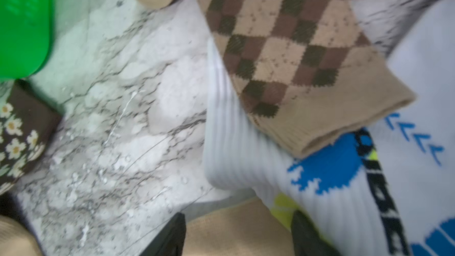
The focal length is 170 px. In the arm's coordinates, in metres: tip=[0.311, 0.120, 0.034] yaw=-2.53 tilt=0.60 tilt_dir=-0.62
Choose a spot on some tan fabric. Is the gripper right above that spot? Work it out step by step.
Tan fabric: pixel (229, 252)
Where the gripper would land: (246, 210)
Error right in the image ≈ -0.011 m
Error up in the image ≈ -0.026 m
Image right, in the arm's axes = (cos(yaw), sin(yaw)) = (cos(-2.53), sin(-2.53)) = (-0.819, -0.574)
Image up, in the arm's axes = (-sin(yaw), cos(yaw)) = (0.574, -0.819)
Move = error right × image right + error up × image up = -0.011 × (-0.819, -0.574) + (-0.026) × (0.574, -0.819) = (-0.006, 0.028) m
New position = tip + move = (0.311, 0.120) + (-0.006, 0.028) = (0.305, 0.148) m
Length of the move = √((-0.006)² + 0.028²) = 0.029 m
Lined up (within 0.02 m)? 0.029 ≥ 0.02, so no
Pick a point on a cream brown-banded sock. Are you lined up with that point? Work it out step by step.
Cream brown-banded sock: pixel (315, 85)
Where the gripper would land: (246, 210)
Error right in the image ≈ 0.042 m
Error up in the image ≈ 0.073 m
Image right, in the arm's axes = (cos(yaw), sin(yaw)) = (cos(-2.53), sin(-2.53)) = (-0.819, -0.574)
Image up, in the arm's axes = (-sin(yaw), cos(yaw)) = (0.574, -0.819)
Move = error right × image right + error up × image up = 0.042 × (-0.819, -0.574) + 0.073 × (0.574, -0.819) = (0.008, -0.084) m
New position = tip + move = (0.311, 0.120) + (0.008, -0.084) = (0.319, 0.036) m
Length of the move = √(0.008² + (-0.084)²) = 0.084 m
Lined up (within 0.02 m)? 0.084 ≥ 0.02, so no
